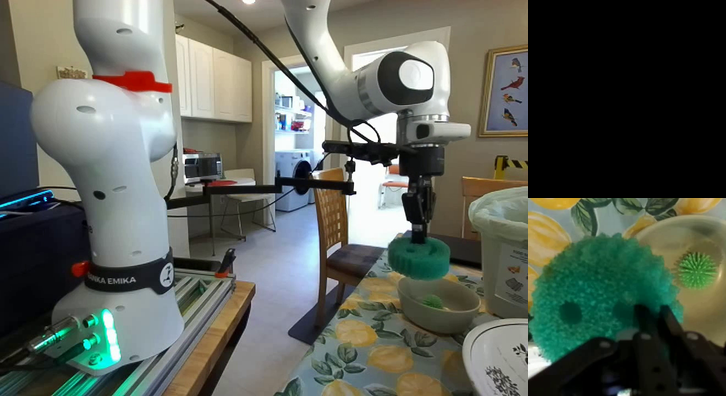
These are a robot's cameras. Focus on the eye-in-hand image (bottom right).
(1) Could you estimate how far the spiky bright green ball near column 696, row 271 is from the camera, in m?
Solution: around 0.317 m
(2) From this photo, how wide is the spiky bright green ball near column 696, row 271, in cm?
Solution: around 4.3 cm
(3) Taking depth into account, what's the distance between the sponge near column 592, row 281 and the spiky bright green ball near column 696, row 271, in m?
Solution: around 0.188 m
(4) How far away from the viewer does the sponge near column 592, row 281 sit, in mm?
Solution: around 165 mm
